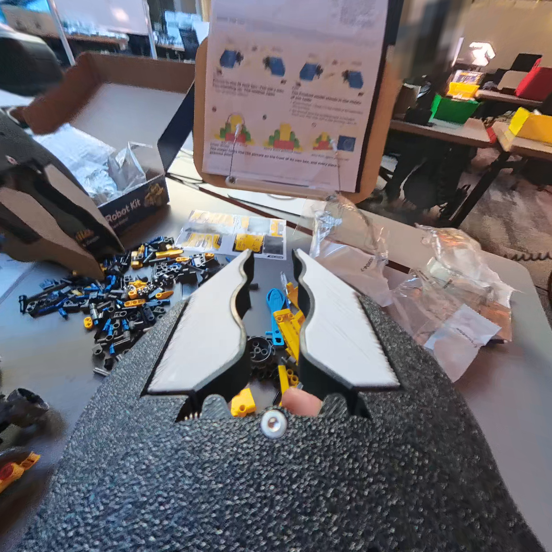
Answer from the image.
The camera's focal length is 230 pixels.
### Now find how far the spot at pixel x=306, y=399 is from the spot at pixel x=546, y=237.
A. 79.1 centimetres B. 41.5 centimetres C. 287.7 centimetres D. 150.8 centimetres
C.

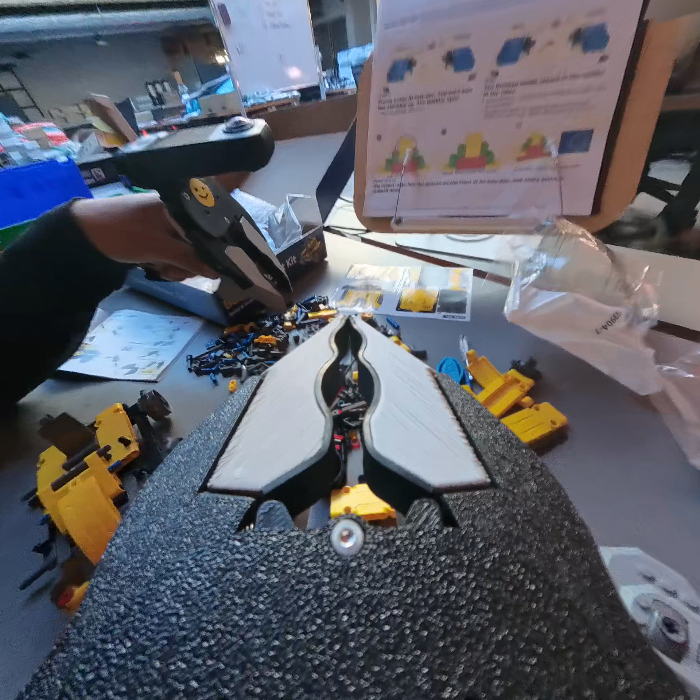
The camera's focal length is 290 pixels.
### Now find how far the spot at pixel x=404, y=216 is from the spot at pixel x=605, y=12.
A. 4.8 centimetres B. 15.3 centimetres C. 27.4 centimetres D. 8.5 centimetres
C.

